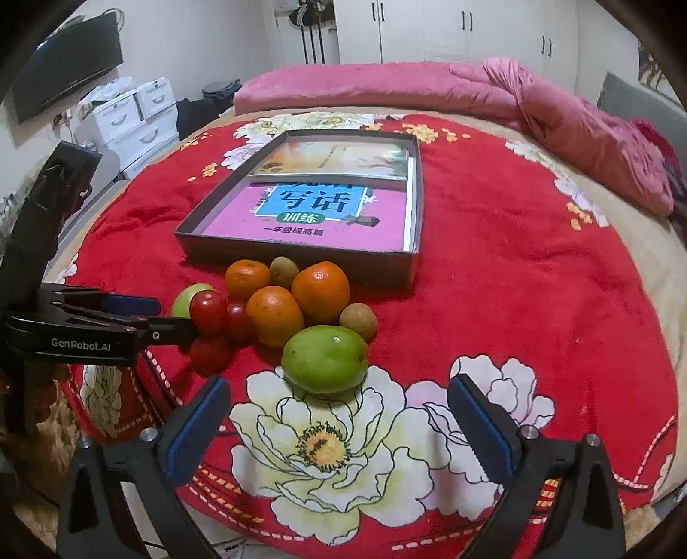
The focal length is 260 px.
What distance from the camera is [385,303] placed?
0.636 ft

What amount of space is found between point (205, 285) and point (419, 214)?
0.187 meters

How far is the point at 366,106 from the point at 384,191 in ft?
1.777

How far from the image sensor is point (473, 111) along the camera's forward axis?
55.2cm

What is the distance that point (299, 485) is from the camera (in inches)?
4.97

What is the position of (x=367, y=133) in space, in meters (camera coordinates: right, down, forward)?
(0.044, -0.276, 0.372)

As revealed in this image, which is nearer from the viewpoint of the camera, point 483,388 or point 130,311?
point 483,388

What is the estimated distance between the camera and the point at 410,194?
0.283m

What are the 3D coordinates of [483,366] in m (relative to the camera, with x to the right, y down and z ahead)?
(0.090, 0.041, 0.147)

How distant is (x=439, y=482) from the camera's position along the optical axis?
0.114 metres

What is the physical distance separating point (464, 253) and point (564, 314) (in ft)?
0.356

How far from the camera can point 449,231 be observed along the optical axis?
0.234 meters

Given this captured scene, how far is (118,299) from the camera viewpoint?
6.45 inches

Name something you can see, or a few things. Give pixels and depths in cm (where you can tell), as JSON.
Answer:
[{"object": "pink quilt", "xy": [430, 86], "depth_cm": 53.6}, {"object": "grey box", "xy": [301, 256], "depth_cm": 19.6}, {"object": "dark screen", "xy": [65, 60]}, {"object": "tomatoes", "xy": [208, 312], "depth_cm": 16.4}]

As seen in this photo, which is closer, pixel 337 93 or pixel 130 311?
pixel 130 311

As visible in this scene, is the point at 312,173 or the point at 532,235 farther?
the point at 312,173

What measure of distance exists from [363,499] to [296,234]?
0.222 metres

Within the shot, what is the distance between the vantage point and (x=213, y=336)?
0.174 meters
